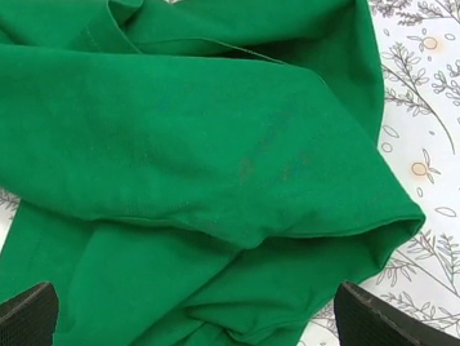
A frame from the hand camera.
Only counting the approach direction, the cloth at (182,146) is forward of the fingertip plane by 103 mm.
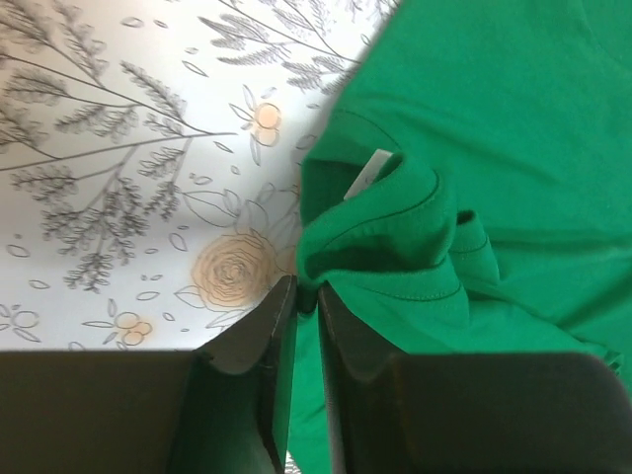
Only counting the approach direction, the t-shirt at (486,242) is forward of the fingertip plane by 65 mm.
